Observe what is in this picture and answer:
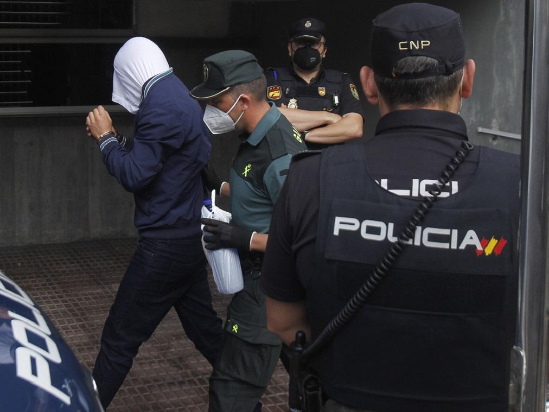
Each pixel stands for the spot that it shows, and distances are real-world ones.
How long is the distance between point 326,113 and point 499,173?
3689 mm

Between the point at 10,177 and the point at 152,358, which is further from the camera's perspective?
the point at 10,177

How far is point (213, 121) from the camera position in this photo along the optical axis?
13.1 feet

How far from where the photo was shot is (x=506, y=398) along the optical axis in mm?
2021

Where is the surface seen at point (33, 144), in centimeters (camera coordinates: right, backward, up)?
(-239, -806, 61)

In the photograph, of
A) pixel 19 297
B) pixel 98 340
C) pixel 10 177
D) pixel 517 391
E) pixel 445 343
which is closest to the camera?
pixel 517 391

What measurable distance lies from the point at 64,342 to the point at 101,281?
4666 millimetres

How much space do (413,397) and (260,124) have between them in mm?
1949

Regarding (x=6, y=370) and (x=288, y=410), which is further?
(x=288, y=410)

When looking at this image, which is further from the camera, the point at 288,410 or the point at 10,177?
the point at 10,177

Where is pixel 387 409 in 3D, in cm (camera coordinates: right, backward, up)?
(28, -206, -51)

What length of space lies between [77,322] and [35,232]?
231 cm

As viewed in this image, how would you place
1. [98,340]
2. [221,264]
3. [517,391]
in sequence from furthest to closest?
[98,340] → [221,264] → [517,391]

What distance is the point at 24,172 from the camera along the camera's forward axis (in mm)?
8088

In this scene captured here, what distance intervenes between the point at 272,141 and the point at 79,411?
1760 mm

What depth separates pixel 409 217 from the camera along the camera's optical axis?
6.31ft

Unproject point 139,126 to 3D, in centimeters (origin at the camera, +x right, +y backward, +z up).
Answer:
(-67, -404, 40)

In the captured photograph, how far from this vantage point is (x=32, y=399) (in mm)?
2034

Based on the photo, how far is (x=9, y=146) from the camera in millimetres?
7991

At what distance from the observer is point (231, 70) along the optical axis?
3.79m

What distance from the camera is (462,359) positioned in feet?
6.50

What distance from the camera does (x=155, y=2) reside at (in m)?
8.18

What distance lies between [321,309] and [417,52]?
69 centimetres
